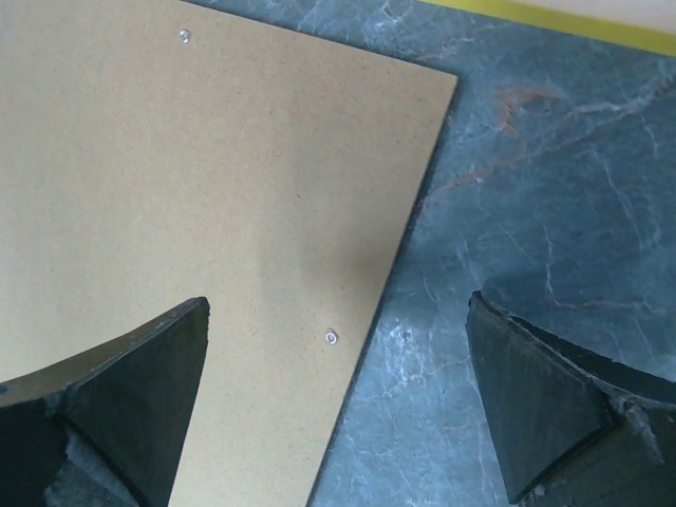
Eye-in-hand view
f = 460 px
Question: Between the spot at x=236, y=408 and the spot at x=97, y=436, which is at greater depth?
Answer: the spot at x=236, y=408

Question: As seen in the photo, which lies farther from the camera: the spot at x=60, y=125 or the spot at x=325, y=464?
Answer: the spot at x=60, y=125

Question: Need the closer of the spot at x=256, y=231 and the spot at x=82, y=174 to the camera.
Answer: the spot at x=256, y=231

Question: Say the depth of the spot at x=149, y=382. [m]
Answer: approximately 0.102m

Question: Compute the norm of the vector from the spot at x=256, y=231 to the spot at x=60, y=125. [m]
Answer: approximately 0.136m

Question: how far apart the spot at x=236, y=408 and the spot at x=97, y=436
[m]
Answer: approximately 0.138m

